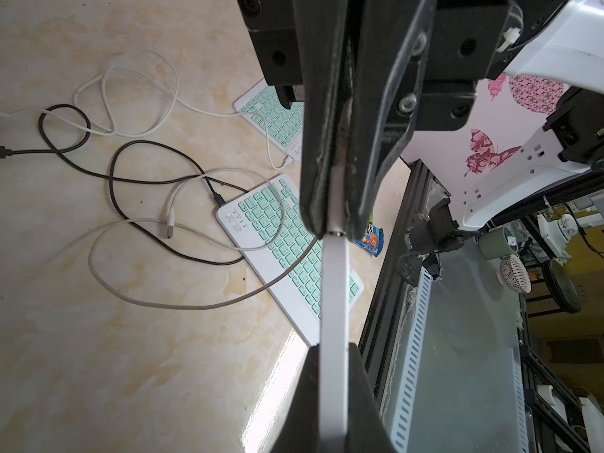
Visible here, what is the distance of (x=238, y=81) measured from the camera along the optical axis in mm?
496

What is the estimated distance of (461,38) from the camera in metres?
0.097

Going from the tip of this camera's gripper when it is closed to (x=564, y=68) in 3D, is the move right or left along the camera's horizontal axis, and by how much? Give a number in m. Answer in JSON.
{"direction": "right", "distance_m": 0.220}

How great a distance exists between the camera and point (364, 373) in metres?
0.077

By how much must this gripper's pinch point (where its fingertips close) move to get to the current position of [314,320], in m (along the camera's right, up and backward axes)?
(0.011, -0.086, -0.293)

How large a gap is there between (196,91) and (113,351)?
0.366 m

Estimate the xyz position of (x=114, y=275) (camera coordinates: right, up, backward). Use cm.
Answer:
(-20.0, -4.8, -29.9)

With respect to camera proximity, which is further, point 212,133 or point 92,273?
point 212,133

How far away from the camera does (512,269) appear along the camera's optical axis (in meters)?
0.697

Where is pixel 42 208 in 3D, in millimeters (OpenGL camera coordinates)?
(-265, 18, -291)

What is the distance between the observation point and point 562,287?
1.414 m

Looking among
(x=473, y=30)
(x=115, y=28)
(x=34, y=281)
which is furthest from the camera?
(x=115, y=28)

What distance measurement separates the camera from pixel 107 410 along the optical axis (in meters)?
0.259

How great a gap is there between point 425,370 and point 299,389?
19.87 inches

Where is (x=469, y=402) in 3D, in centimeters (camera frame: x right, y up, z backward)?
(34.1, -33.6, -49.2)

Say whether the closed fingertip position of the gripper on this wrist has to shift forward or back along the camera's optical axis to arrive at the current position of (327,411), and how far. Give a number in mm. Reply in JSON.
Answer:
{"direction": "back", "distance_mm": 36}

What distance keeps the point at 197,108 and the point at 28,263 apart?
0.916ft

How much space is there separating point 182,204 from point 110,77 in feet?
0.645

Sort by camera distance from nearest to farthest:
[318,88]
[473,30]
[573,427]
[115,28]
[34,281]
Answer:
[318,88] → [473,30] → [34,281] → [115,28] → [573,427]

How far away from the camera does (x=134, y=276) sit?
30.8 cm

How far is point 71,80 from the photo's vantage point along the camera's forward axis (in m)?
0.349

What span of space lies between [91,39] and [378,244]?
546mm

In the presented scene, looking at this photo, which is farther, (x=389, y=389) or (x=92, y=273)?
(x=389, y=389)

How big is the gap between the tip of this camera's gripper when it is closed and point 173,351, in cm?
26.4

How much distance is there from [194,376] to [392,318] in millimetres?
339

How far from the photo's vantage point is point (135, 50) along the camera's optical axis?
409mm

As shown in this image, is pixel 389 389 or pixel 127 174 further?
pixel 389 389
